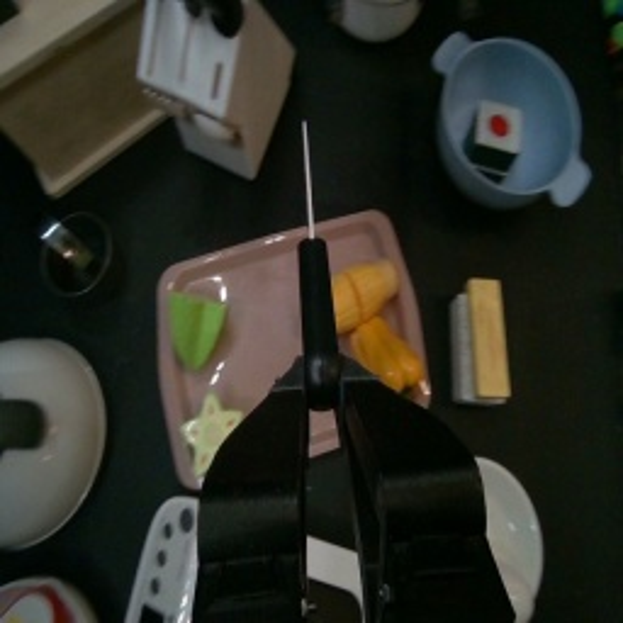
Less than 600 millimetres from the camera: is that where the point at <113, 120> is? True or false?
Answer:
True.
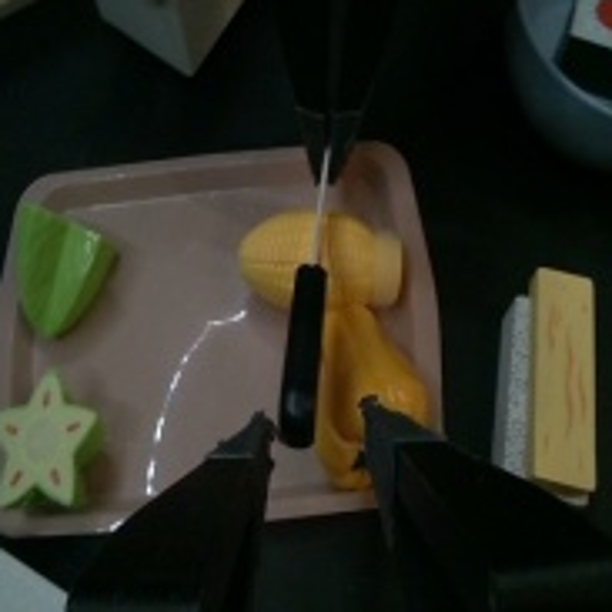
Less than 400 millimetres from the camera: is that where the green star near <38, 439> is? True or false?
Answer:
True.
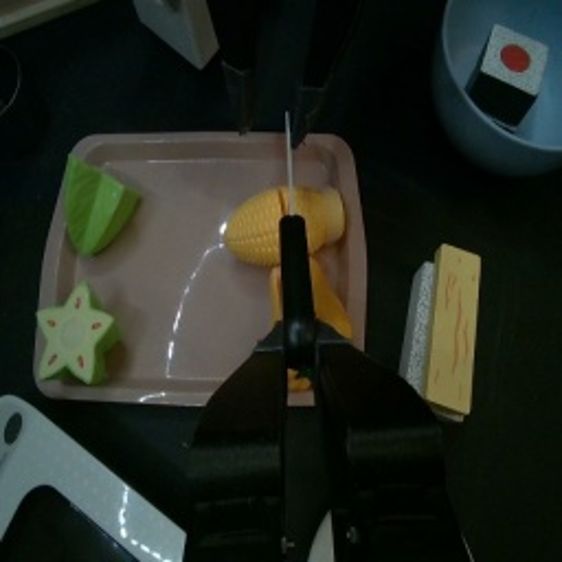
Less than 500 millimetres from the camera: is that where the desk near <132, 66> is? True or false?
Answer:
True.
